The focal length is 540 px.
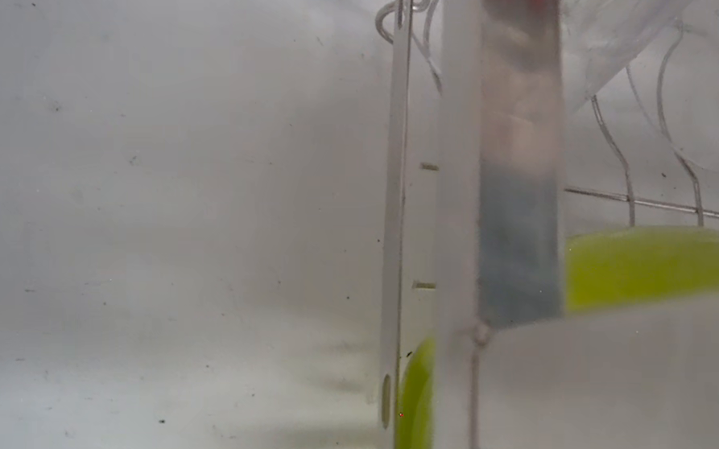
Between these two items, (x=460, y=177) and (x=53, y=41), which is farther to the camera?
(x=53, y=41)

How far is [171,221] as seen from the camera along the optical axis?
0.652ft

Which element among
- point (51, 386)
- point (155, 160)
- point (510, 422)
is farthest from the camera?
point (155, 160)

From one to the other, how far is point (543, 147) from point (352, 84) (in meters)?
0.17

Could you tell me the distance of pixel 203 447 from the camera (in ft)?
0.60

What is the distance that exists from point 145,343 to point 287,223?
63 mm

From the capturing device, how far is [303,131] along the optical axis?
8.65 inches

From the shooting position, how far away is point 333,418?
0.648 ft

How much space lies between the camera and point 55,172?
0.633 ft

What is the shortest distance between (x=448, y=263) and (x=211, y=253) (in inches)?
5.60

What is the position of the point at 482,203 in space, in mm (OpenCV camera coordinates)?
(16, -2, 69)

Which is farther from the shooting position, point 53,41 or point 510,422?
point 53,41

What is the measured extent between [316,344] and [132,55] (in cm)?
11.7

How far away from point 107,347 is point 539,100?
16.3cm

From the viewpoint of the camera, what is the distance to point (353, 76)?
23.1cm

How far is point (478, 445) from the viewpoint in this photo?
0.204 feet

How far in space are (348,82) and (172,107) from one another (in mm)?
68

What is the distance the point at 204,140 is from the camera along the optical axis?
209 mm

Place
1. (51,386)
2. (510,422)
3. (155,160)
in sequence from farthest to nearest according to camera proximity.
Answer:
(155,160) > (51,386) > (510,422)

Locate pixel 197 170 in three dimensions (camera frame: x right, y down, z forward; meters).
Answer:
(-0.057, -0.017, 0.205)

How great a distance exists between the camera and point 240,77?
0.22 meters

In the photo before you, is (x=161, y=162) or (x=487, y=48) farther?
(x=161, y=162)

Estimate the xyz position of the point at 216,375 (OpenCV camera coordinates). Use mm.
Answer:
(-49, 50, 190)
